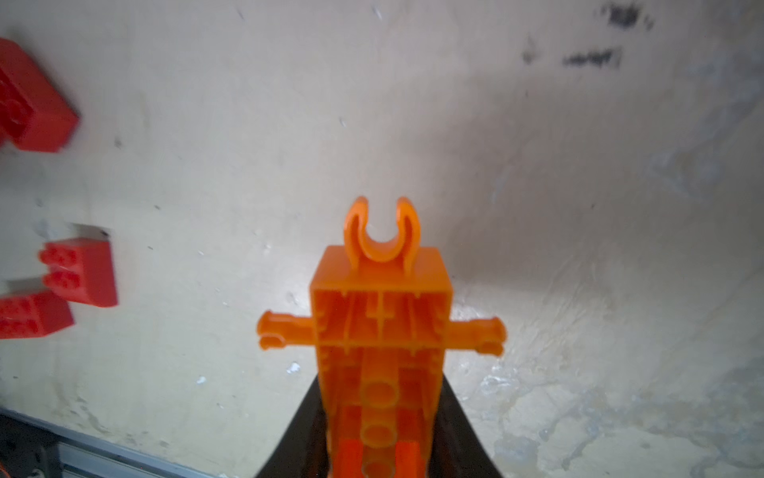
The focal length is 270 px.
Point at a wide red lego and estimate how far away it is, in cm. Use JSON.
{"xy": [78, 259], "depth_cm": 18.3}
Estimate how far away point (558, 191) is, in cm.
13.5
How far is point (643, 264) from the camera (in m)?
0.133
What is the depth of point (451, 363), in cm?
16.1
